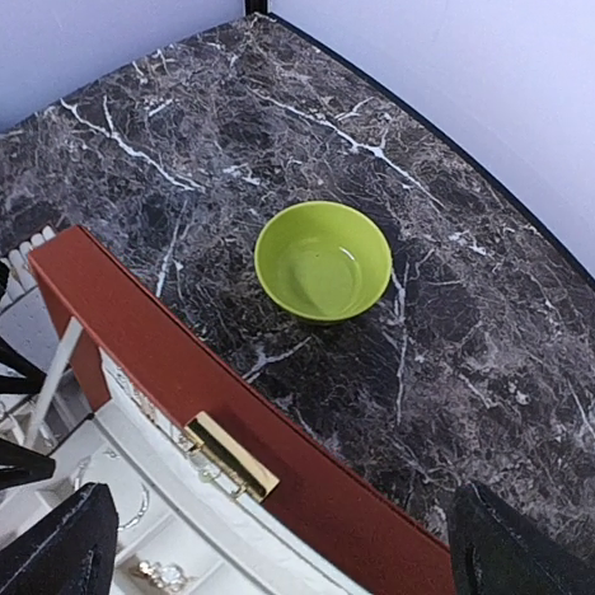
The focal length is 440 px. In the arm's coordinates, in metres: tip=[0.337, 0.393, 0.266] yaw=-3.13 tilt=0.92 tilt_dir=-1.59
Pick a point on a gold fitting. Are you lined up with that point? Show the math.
Gold fitting: at (229, 455)
Going straight down, the gripper lands at: (279, 509)
Offset right in the image ~ -0.015 m
Offset up in the image ~ 0.016 m
Image right, in the arm's axes = (cos(yaw), sin(yaw)) = (cos(-3.13), sin(-3.13)) = (-1.000, -0.012)
Image up, in the arm's axes = (-sin(yaw), cos(yaw)) = (0.012, -1.000)
Move = offset right * image right + offset up * image up = -0.015 * (-1.000, -0.012) + 0.016 * (0.012, -1.000) = (0.015, -0.016) m
New position = tip + move = (0.337, 0.393) + (0.015, -0.016) = (0.352, 0.377) m
Distance to move = sqrt(0.015**2 + (-0.016)**2) = 0.022 m
Lined up (within 0.02 m)? 0.022 >= 0.02, so no
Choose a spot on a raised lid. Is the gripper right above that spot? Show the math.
Raised lid: at (172, 360)
Going straight down, the gripper lands at: (279, 509)
Offset right in the image ~ -0.036 m
Offset up in the image ~ 0.047 m
Image right, in the arm's axes = (cos(yaw), sin(yaw)) = (cos(-3.13), sin(-3.13)) = (-1.000, -0.012)
Image up, in the arm's axes = (-sin(yaw), cos(yaw)) = (0.012, -1.000)
Move = offset right * image right + offset up * image up = -0.036 * (-1.000, -0.012) + 0.047 * (0.012, -1.000) = (0.037, -0.047) m
New position = tip + move = (0.337, 0.393) + (0.037, -0.047) = (0.374, 0.346) m
Distance to move = sqrt(0.037**2 + (-0.047)**2) = 0.060 m
Lined up (within 0.02 m)? 0.060 >= 0.02, so no
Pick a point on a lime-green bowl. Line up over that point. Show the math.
Lime-green bowl: at (324, 261)
Going straight down, the gripper lands at: (279, 509)
Offset right in the image ~ 0.047 m
Offset up in the image ~ 0.208 m
Image right, in the arm's axes = (cos(yaw), sin(yaw)) = (cos(-3.13), sin(-3.13)) = (-1.000, -0.012)
Image up, in the arm's axes = (-sin(yaw), cos(yaw)) = (0.012, -1.000)
Move = offset right * image right + offset up * image up = 0.047 * (-1.000, -0.012) + 0.208 * (0.012, -1.000) = (-0.045, -0.209) m
New position = tip + move = (0.337, 0.393) + (-0.045, -0.209) = (0.292, 0.184) m
Distance to move = sqrt((-0.045)**2 + (-0.209)**2) = 0.214 m
Lined up already (within 0.02 m)? 0.214 >= 0.02, so no
